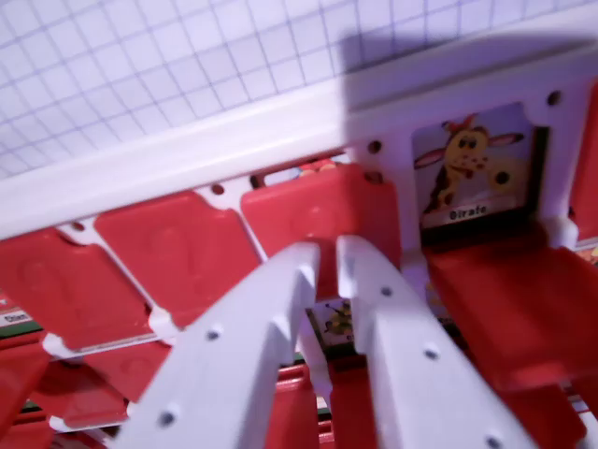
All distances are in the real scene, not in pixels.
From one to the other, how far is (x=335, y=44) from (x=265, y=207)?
0.030 m

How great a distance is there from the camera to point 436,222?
0.075 metres

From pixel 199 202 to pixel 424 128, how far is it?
0.046 m

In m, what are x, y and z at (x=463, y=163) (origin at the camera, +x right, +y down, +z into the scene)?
(0.034, -0.010, 0.067)

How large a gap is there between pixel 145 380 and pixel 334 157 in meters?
0.086

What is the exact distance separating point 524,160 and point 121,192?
0.262 feet

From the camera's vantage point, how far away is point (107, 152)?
0.191ft

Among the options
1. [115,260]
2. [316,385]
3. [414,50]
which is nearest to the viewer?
[414,50]

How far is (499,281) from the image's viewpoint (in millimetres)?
60

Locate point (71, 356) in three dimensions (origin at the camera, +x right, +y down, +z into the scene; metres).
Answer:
(-0.062, 0.039, 0.087)

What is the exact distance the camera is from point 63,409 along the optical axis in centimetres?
10.4

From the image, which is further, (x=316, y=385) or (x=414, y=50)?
(x=316, y=385)

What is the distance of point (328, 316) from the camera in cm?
9.3

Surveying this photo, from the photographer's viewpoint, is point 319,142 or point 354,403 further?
point 354,403

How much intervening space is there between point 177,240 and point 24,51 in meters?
0.039

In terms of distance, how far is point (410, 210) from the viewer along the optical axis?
6.7 centimetres

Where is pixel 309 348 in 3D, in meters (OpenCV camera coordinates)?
(0.003, 0.039, 0.094)

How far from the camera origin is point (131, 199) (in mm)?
61

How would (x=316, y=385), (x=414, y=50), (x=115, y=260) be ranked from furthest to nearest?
(x=316, y=385) → (x=115, y=260) → (x=414, y=50)

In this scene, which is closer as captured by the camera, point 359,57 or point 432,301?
point 359,57

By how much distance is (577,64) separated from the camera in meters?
0.050

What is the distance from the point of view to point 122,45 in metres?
0.049

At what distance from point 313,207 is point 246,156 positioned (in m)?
0.016
